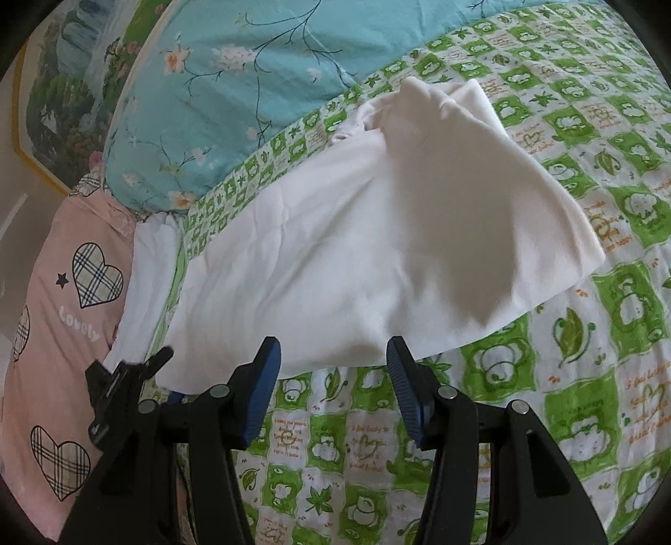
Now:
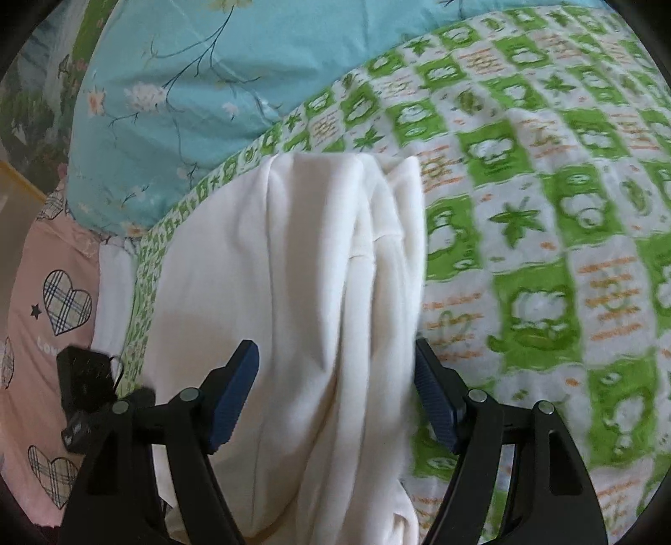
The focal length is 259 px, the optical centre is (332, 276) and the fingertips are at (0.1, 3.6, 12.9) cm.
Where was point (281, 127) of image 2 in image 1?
[361, 86]
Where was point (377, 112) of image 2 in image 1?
[445, 67]
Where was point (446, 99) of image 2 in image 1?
[486, 59]
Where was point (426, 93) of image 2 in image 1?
[473, 57]
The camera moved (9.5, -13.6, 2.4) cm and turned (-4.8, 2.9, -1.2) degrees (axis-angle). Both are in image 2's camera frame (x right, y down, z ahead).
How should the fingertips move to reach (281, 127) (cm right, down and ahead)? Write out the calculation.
In image 1: (361, 86)
Lens distortion: too large to triangulate
Estimated depth ~ 26.6 cm
Right of the camera ~ -6.1 cm
Down from the camera ~ -17.7 cm
Offset = (right, down, depth) - fingertips = (-6.1, -17.7, 26.6) - (0.1, 3.6, 12.9) = (-6.2, -21.3, 13.7) cm
Between the fingers? no
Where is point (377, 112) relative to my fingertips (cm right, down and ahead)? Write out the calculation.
In image 1: (445, 67)
Lens distortion: too large to triangulate
Estimated depth ~ 17.6 cm
Right of the camera ~ 3.6 cm
Down from the camera ~ -13.3 cm
Offset = (right, down, depth) - fingertips = (3.6, -13.3, 17.6) - (0.1, 3.6, 12.9) = (3.5, -16.9, 4.7) cm
Between the fingers? no
